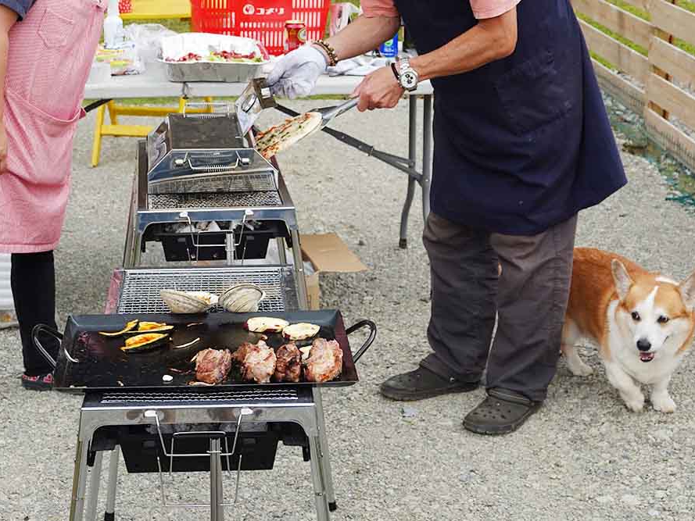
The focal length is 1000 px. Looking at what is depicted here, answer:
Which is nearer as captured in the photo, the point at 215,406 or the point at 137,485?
the point at 215,406

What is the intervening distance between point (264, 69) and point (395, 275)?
1.51 meters

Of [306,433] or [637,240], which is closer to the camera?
[306,433]

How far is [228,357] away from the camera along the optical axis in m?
2.32

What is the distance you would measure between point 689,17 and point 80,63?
16.2 feet

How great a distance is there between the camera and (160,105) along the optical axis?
8.87 meters

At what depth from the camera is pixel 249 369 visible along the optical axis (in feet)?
7.42

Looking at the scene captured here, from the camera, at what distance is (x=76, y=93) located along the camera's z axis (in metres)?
3.73

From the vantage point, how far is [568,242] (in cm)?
373

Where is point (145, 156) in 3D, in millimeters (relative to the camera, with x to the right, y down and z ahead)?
(-791, -406, 3919)

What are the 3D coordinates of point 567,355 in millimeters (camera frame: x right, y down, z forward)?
(952, 413, 4317)

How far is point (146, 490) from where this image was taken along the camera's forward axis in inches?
137

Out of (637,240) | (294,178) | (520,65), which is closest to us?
(520,65)

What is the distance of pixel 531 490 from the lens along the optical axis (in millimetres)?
3506

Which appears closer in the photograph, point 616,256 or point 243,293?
point 243,293

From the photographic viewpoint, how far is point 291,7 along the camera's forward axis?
16.2 feet

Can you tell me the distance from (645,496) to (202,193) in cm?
185

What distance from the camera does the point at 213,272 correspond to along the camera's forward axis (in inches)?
117

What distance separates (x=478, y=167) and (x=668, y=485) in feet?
4.33

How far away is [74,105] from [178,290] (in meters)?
1.29

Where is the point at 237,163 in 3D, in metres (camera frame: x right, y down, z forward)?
(-0.38, -0.33, 3.42)

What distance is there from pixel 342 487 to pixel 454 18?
167cm

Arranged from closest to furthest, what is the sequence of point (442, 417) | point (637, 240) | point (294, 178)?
1. point (442, 417)
2. point (637, 240)
3. point (294, 178)
